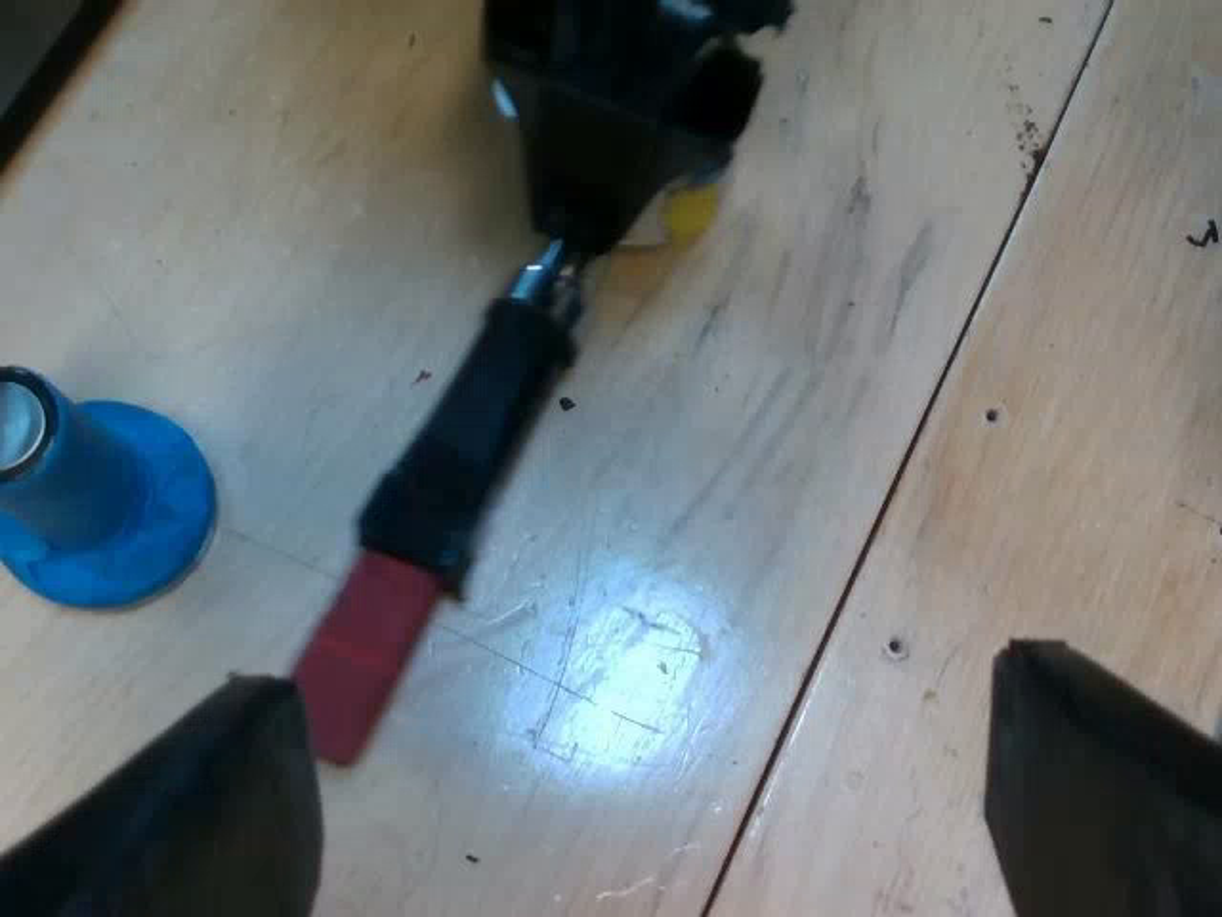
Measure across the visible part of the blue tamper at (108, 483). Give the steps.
True size ~ 5.1 cm
Edge pixels: (108, 400), (108, 608)
Apparent size = 608 - 400 = 208 px
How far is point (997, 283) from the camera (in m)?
0.328
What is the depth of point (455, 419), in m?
0.252
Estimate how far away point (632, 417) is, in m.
0.309
